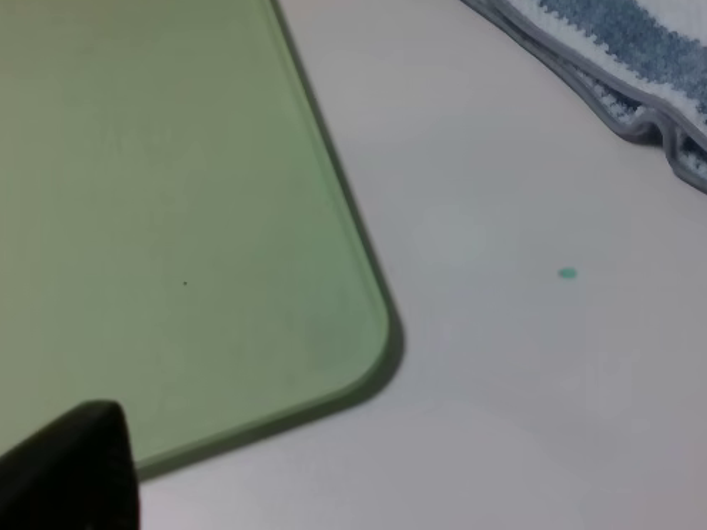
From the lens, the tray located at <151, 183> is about 45.0 centimeters away.
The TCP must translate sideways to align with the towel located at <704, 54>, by 12.7 centimeters to the right.
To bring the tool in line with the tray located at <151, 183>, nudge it left.
